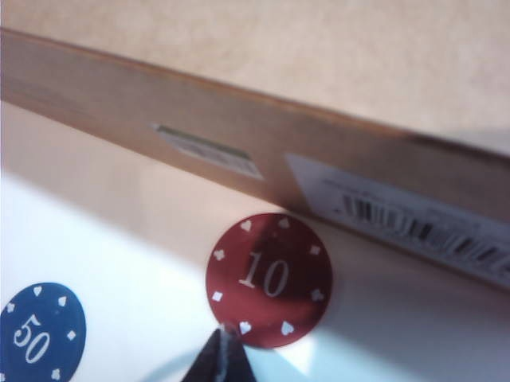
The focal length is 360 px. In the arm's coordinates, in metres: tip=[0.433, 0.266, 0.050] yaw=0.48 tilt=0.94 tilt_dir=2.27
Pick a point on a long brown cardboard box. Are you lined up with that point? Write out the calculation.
Long brown cardboard box: pixel (239, 127)
Spot straight below the gripper: (240, 330)
Offset right in the picture ≈ 0.018 m
Offset up in the picture ≈ 0.035 m
Picture right, in the arm's axes = (cos(yaw), sin(yaw)) = (cos(0.48), sin(0.48)) = (0.887, 0.462)
Picture up, in the arm's axes = (-sin(yaw), cos(yaw)) = (-0.462, 0.887)
Move = offset right × picture right + offset up × picture up = 0.018 × (0.887, 0.462) + 0.035 × (-0.462, 0.887) = (0.000, 0.039) m
Goal = tip + move = (0.433, 0.266) + (0.000, 0.039) = (0.433, 0.305) m
Length of the move = √(0.000² + 0.039²) = 0.039 m
Lined up (within 0.02 m)? 0.039 ≥ 0.02, so no
